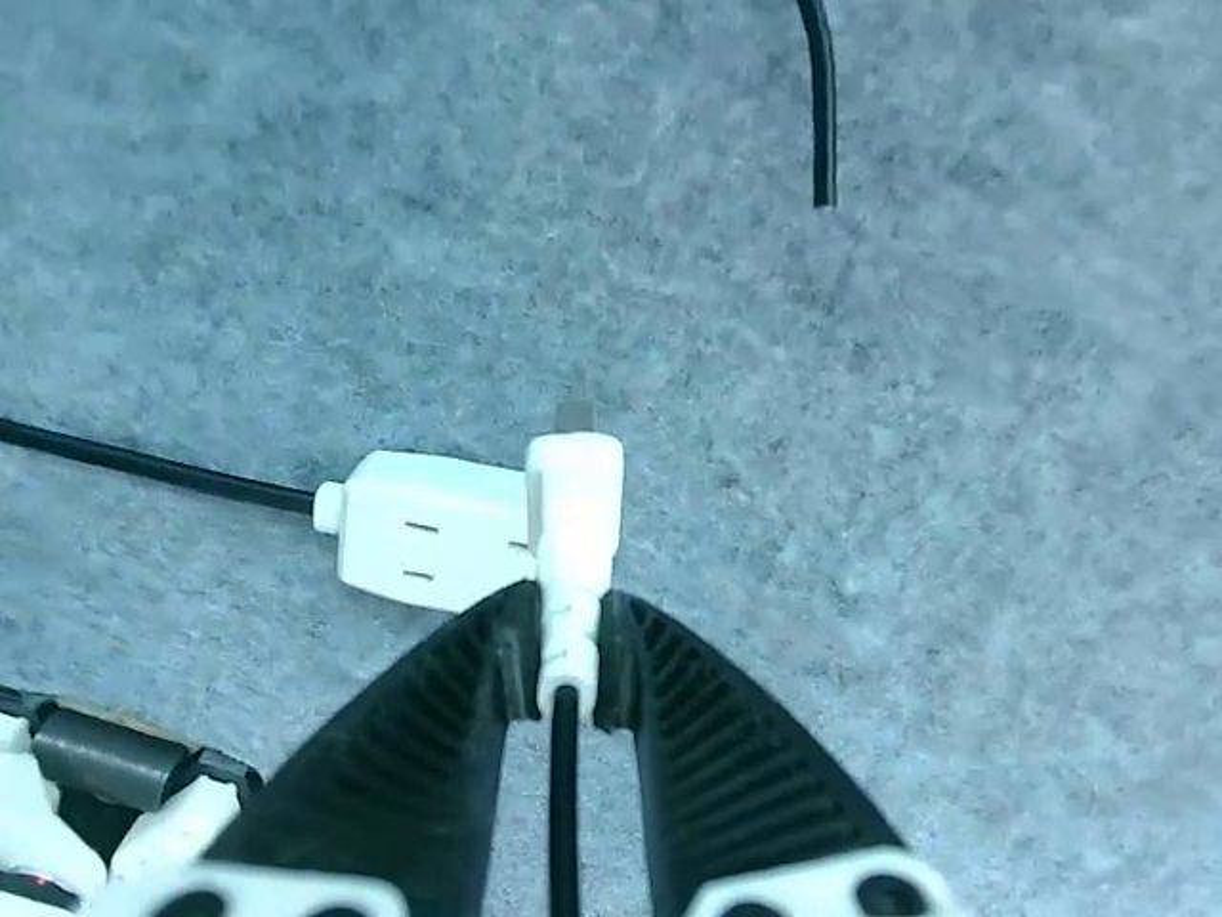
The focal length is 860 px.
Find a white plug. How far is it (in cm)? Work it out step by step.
Position in the image: (430, 526)
Edge pixels: (410, 605), (438, 456)
Span in pixels = √((438 - 410)² + (605 - 456)²) = 152 px
Real span ≈ 3.3 cm
Distance from the camera = focal length × real span / span in pixels = 860 × 3.3 / 152 = 18.7 cm
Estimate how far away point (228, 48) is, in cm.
16.2
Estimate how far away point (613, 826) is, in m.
0.239
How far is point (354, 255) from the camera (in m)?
0.178
